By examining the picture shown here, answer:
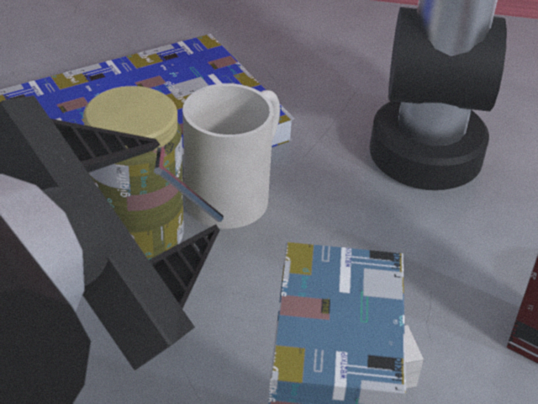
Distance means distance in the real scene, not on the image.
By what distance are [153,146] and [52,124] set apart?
0.10 m

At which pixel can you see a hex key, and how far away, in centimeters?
(182, 187), 58.3 centimeters

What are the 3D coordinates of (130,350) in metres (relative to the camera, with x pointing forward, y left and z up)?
(0.465, 0.070, -0.075)

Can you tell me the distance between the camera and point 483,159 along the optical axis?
801 millimetres

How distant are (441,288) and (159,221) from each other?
22.0cm

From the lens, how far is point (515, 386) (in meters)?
0.64

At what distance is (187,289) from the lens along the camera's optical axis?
1.678ft

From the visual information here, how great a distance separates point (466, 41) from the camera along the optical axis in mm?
712

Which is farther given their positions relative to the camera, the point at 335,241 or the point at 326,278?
the point at 335,241

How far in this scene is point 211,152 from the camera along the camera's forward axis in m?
0.69

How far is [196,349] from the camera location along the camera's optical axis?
2.130ft

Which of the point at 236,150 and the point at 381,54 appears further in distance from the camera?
the point at 381,54

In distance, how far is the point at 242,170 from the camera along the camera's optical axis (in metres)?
0.71

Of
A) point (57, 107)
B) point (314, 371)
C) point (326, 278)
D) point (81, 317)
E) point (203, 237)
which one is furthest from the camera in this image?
point (57, 107)

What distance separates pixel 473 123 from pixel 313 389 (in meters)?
0.44

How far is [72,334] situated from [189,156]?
0.39 m

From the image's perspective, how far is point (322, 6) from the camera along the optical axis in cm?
101.6

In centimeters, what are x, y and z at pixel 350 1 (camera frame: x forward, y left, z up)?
(102.7, -9.1, 22.3)
